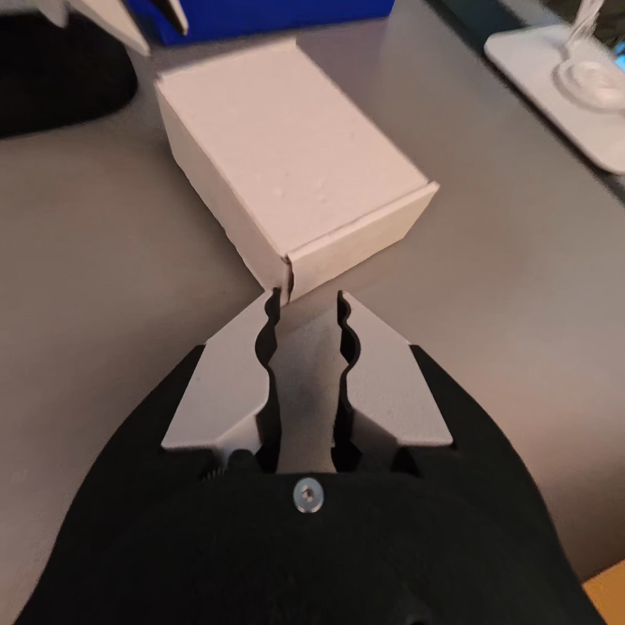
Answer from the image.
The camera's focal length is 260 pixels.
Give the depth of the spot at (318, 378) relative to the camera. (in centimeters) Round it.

16 centimeters or so.

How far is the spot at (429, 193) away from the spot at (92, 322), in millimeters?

Straight line: 218 millimeters.

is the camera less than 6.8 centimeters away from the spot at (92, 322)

No.

